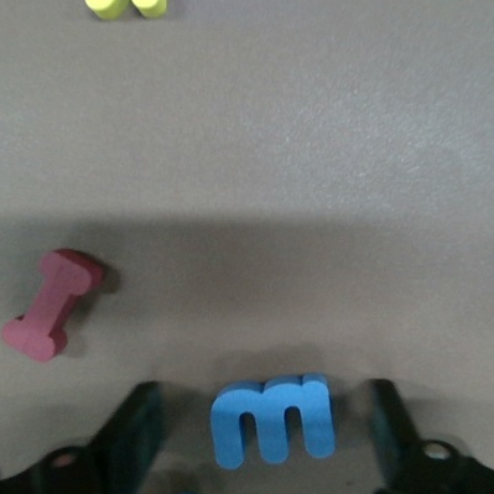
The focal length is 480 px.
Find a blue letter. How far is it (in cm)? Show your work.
Pixel: (265, 400)
Edge pixels: (266, 383), (276, 463)
Size in pixels = √((276 - 266)² + (463 - 383)²) = 81 px
Real size ≈ 2.5 cm
Depth = focal length · real size / size in pixels = 480 · 2.5 / 81 = 14.8 cm
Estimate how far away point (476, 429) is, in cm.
14.7
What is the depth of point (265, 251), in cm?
14.4
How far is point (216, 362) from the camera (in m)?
0.15
